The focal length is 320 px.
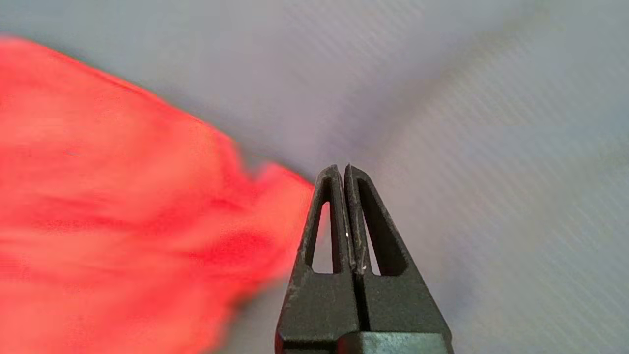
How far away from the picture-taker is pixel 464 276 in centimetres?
17.6

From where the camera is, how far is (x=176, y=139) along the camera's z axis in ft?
0.629

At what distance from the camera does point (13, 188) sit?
17.9cm

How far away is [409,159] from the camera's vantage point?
0.188 metres

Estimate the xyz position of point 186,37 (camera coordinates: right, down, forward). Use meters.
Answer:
(-0.081, -0.088, 0.197)

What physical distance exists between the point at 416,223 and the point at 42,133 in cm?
22.9

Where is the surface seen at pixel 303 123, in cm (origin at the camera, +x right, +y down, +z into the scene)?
(-0.7, -3.2, 18.9)

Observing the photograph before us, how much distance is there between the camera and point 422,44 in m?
0.195

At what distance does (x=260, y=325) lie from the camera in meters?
0.173

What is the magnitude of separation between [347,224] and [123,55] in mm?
187

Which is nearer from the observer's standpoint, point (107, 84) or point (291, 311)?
point (291, 311)

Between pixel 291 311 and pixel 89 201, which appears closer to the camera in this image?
pixel 291 311

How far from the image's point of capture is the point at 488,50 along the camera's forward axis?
0.195 m

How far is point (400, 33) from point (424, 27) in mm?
17

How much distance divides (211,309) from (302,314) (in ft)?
0.422

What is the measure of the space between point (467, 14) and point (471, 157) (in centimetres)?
9.5

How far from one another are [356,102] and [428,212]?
0.078 meters

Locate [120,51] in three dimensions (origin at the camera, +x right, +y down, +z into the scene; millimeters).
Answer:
(-122, -78, 195)

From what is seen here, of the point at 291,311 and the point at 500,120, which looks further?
the point at 500,120

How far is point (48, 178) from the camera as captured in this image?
18.3 cm

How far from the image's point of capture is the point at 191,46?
197 millimetres
